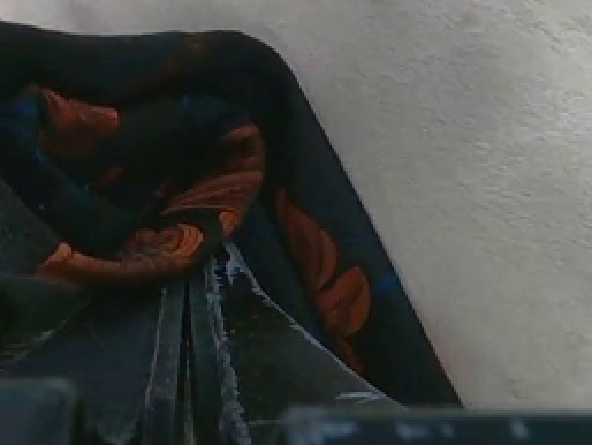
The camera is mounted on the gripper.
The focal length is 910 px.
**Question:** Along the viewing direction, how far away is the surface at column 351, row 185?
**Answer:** ~15.4 cm.

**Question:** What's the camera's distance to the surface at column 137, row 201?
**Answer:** ~11.8 cm.

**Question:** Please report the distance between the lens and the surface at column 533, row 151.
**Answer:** ~14.3 cm.

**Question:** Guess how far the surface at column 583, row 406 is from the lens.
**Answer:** ~15.0 cm.

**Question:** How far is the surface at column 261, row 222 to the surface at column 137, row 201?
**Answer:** ~3.3 cm.

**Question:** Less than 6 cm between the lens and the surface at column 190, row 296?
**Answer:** No.

